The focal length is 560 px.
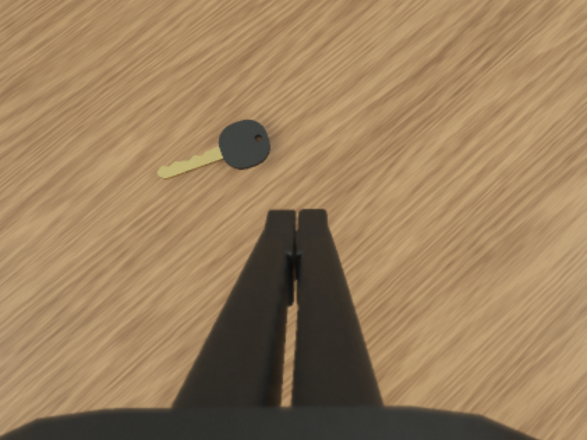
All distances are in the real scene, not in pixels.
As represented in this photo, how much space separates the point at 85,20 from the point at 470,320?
257mm

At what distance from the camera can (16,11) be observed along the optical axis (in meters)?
0.31

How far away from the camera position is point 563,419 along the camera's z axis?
0.25 meters

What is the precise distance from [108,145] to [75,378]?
0.373ft

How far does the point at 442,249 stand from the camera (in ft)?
0.88

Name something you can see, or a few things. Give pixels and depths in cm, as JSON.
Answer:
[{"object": "key", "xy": [229, 151], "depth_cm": 28.2}]

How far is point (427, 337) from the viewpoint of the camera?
259mm

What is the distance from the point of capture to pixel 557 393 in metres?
0.25

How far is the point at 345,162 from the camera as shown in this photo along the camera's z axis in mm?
280

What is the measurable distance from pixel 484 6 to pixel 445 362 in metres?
0.19

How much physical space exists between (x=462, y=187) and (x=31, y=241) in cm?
21.4

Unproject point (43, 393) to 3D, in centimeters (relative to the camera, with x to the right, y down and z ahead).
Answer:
(-11.3, 7.8, 26.4)

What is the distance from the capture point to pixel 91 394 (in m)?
0.26

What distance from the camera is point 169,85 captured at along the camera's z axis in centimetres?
29.6

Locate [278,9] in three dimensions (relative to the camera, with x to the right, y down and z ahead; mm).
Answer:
(-8, -117, 303)
